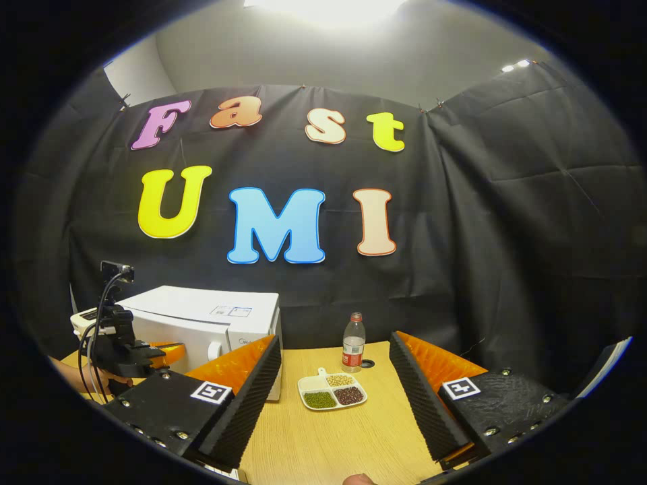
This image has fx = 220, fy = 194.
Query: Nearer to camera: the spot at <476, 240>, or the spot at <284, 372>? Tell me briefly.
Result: The spot at <284, 372>, I think.
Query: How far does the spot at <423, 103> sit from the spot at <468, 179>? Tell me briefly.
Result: They're about 0.768 m apart.
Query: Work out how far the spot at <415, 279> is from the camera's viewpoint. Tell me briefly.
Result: That's 0.817 m.
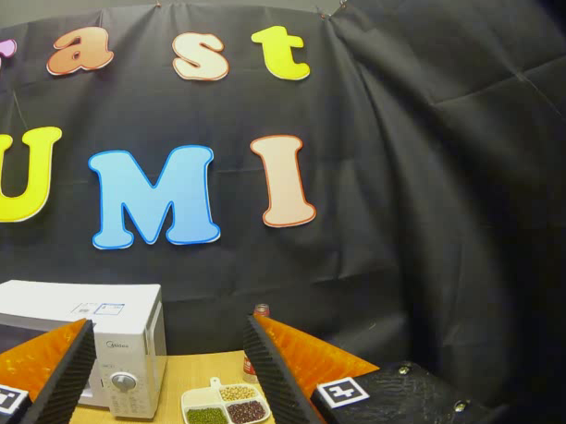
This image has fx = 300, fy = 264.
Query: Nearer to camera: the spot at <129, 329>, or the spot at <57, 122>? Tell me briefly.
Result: The spot at <129, 329>, I think.
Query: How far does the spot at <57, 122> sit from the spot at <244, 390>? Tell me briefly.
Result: They're about 0.936 m apart.
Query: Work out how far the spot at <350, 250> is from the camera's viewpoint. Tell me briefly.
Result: That's 0.906 m.
